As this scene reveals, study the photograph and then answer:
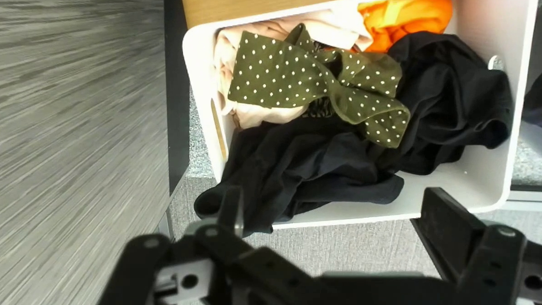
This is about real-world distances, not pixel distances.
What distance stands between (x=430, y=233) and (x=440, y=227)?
0.034 feet

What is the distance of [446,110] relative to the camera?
443 millimetres

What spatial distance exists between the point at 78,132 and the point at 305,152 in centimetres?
41.9

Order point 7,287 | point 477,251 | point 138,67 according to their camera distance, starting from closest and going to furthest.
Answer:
point 477,251, point 7,287, point 138,67

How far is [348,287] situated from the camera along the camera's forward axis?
3.51 inches

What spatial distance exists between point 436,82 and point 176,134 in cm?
93.1

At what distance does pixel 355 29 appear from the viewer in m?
0.44

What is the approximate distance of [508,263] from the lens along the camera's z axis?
0.09 meters

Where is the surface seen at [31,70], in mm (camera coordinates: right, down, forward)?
(-335, -115, 468)

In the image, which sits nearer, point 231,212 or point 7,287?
point 231,212

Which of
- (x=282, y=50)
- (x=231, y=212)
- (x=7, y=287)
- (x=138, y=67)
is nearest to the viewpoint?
(x=231, y=212)

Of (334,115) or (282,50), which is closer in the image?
(282,50)

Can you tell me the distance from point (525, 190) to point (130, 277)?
1598 mm

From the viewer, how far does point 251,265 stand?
0.293 ft

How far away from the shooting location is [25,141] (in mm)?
474

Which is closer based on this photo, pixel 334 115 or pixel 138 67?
pixel 334 115

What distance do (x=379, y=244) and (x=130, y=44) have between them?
1274 mm

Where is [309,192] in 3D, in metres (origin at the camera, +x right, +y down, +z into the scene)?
(0.055, 0.057, 0.480)

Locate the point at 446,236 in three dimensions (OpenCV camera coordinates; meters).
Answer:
(0.073, 0.035, 0.139)

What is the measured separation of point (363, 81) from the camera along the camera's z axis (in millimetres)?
418

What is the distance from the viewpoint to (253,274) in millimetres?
86

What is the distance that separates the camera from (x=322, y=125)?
489 mm

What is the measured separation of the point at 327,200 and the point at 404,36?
24.5cm
